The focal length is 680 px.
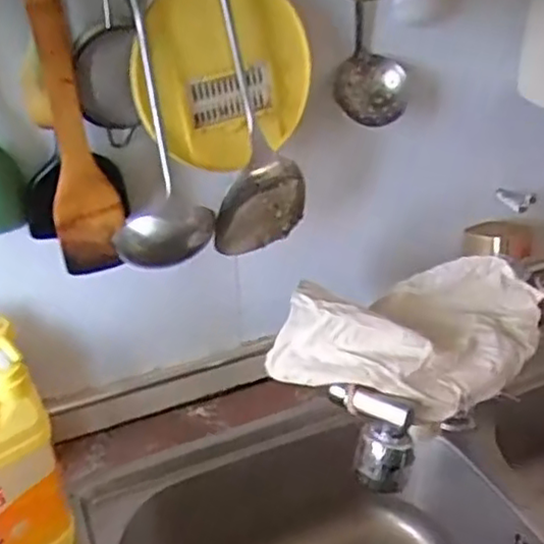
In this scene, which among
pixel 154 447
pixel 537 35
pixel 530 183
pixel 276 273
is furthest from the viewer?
pixel 530 183

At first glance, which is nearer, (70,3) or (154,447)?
(70,3)

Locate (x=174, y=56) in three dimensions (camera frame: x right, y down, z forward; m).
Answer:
(-0.079, -0.174, 0.545)

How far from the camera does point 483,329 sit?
2.112 feet

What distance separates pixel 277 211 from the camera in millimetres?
616

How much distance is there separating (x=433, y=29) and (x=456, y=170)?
13.29 inches

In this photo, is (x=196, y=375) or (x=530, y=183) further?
(x=530, y=183)

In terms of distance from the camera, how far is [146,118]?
542mm

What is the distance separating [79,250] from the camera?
0.582 meters

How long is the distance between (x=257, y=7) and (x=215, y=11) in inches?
1.39

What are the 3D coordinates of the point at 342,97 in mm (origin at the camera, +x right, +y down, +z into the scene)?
(69, -174, 689)

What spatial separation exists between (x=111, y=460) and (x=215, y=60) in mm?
427

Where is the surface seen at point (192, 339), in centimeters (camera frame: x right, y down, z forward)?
(-9.1, 7.6, 76.8)

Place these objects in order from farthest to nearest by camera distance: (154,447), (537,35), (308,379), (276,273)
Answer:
1. (276,273)
2. (154,447)
3. (537,35)
4. (308,379)

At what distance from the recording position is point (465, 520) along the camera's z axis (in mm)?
802

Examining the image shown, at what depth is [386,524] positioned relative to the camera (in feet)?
2.654

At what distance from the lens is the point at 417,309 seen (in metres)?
0.656

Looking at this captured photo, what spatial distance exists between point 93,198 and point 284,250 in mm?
296

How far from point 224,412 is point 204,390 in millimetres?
37

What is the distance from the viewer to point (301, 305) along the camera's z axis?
1.966 ft

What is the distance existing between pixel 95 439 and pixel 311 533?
0.886 feet

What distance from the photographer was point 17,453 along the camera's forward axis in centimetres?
52.1

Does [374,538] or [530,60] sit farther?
[374,538]
